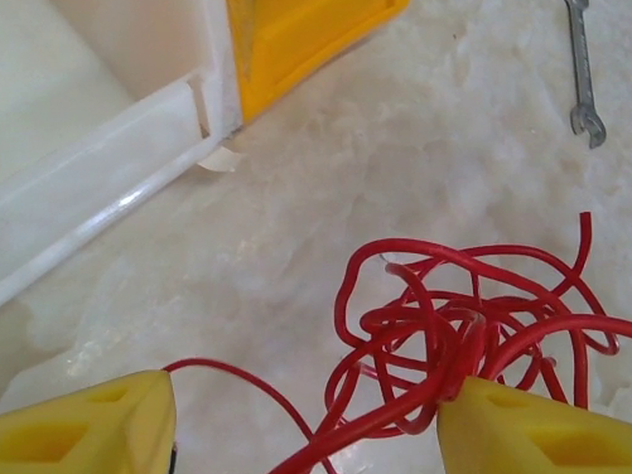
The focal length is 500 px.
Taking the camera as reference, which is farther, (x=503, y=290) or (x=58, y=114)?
(x=503, y=290)

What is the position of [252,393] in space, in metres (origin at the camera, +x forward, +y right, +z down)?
(0.181, -0.023, 0.056)

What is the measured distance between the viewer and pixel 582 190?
0.324m

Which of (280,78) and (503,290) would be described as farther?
(503,290)

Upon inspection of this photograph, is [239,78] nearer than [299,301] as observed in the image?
Yes

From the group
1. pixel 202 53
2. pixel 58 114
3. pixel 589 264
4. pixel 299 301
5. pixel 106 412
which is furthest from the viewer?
pixel 589 264

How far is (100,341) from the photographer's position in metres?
0.159

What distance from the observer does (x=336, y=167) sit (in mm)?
226

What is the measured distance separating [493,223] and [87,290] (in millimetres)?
205

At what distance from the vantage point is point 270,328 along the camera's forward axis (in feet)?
0.625

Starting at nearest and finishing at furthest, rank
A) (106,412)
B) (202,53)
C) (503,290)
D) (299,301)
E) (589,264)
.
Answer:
(106,412)
(202,53)
(299,301)
(503,290)
(589,264)

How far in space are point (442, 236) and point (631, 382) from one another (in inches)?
6.20

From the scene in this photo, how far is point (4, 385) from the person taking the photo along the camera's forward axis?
5.62 inches

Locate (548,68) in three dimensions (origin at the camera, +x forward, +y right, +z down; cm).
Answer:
(34.2, 16.1, -11.7)

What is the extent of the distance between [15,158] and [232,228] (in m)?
0.078

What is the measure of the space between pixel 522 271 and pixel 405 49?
137 millimetres

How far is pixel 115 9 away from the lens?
0.154 m

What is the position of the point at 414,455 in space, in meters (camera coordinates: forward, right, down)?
(0.209, 0.041, 0.090)

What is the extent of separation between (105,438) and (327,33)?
0.554ft

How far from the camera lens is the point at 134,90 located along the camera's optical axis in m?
0.176

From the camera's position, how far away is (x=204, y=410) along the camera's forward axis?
0.559ft

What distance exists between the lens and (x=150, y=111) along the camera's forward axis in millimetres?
138

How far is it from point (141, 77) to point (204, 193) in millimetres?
48
